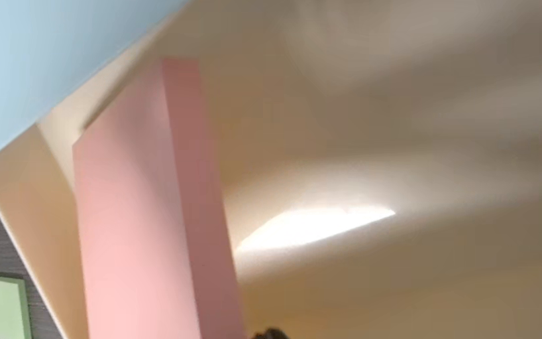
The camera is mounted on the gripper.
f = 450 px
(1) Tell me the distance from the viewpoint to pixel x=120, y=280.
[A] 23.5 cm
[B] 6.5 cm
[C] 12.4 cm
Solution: [C] 12.4 cm
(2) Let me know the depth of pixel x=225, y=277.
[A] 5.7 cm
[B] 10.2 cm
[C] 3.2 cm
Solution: [B] 10.2 cm
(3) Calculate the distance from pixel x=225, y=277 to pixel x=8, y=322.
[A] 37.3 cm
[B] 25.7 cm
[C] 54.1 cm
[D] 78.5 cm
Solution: [A] 37.3 cm
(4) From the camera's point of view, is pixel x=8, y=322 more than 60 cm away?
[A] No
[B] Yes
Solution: [A] No
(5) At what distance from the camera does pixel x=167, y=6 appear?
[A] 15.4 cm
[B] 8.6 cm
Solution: [B] 8.6 cm
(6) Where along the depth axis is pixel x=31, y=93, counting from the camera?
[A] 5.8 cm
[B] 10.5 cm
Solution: [B] 10.5 cm
